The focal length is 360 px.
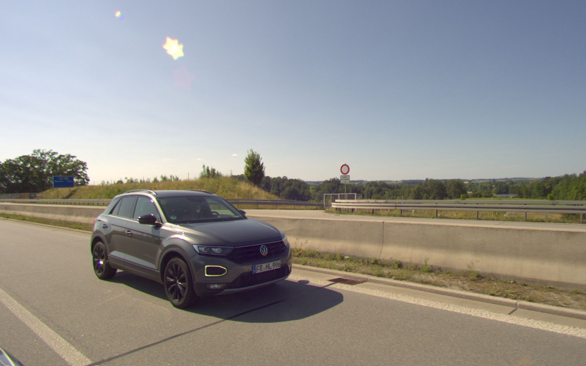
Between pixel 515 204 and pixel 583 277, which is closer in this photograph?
pixel 583 277

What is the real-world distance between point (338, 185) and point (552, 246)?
20397mm

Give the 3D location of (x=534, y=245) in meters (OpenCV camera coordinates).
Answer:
(3.73, 0.94, 5.45)

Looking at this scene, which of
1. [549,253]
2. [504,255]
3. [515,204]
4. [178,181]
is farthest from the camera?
[178,181]

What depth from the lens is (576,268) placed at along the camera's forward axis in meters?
5.03

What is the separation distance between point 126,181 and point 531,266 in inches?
3061

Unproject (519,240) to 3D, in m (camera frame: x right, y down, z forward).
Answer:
(3.59, 0.89, 5.60)

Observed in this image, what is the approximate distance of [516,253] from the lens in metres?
5.63

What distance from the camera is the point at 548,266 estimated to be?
17.4 ft

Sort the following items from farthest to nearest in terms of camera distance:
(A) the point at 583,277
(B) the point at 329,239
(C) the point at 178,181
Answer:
(C) the point at 178,181 > (B) the point at 329,239 > (A) the point at 583,277

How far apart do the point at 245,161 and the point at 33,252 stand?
1435 inches

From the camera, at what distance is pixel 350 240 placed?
7.67m

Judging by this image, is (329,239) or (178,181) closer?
(329,239)

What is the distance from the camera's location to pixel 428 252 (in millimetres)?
6485

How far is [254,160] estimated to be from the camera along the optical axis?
46.1 meters

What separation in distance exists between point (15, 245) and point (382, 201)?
16.8 metres

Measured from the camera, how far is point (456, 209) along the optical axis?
17.6 metres

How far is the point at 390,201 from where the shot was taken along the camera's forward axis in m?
20.3

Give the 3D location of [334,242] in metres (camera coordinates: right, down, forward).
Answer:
(0.93, 1.27, 7.93)

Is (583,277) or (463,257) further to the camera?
(463,257)

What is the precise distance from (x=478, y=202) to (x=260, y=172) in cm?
3100

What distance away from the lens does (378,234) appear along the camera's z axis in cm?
722

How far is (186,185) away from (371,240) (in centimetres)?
4421
